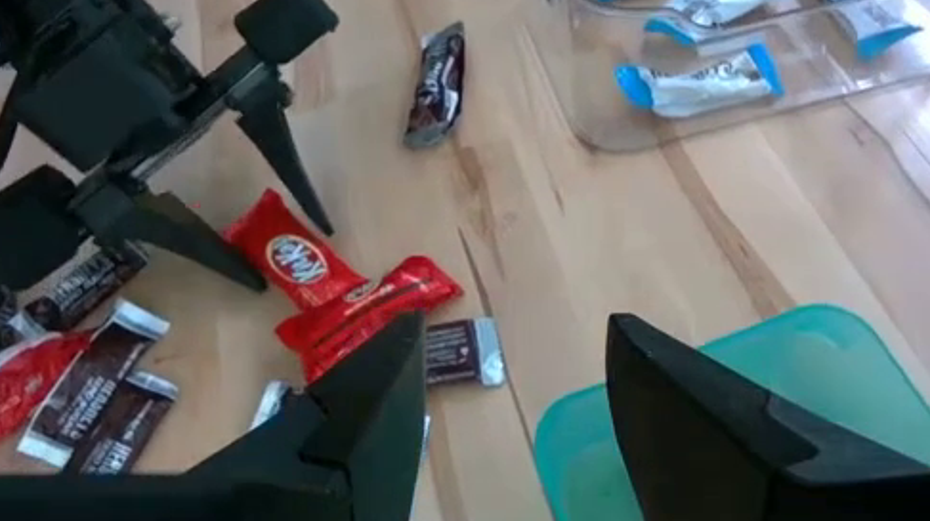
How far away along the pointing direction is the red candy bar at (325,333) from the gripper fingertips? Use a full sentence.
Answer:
In the pointing direction, the distance still to close between the jaws and the red candy bar at (325,333) is 0.150 metres.
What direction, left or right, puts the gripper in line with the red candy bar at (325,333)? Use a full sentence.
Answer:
Relative to the gripper, the red candy bar at (325,333) is on the left.
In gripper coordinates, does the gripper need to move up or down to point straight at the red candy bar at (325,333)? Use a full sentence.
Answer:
In the gripper frame, pointing straight at the red candy bar at (325,333) requires the gripper to move down.
